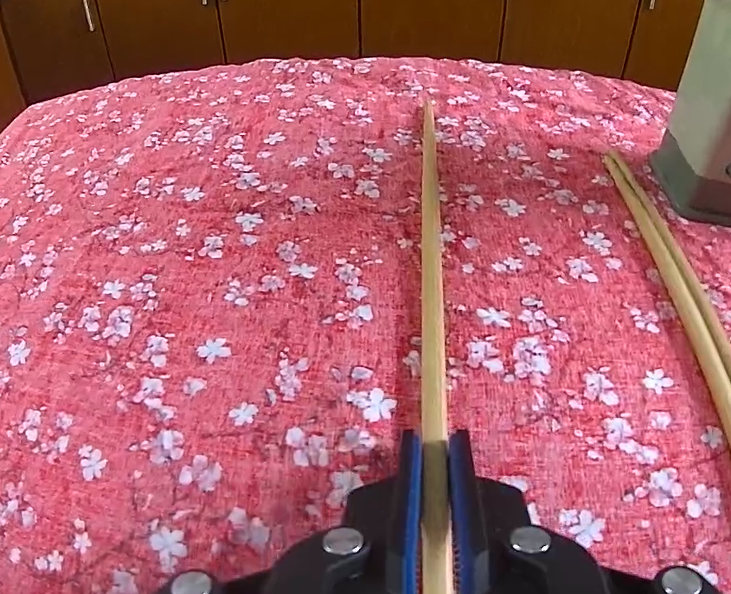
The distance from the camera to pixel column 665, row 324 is 15 centimetres.
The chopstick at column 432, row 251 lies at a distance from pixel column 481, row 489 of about 10 centimetres.
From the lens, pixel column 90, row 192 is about 23 centimetres away.
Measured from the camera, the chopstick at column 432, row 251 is 17 centimetres away.
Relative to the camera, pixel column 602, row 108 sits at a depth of 26 centimetres.
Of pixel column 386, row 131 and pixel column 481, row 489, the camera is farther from pixel column 386, row 131.
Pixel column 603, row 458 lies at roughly 12 centimetres from the camera.
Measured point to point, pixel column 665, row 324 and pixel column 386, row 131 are 16 centimetres apart.
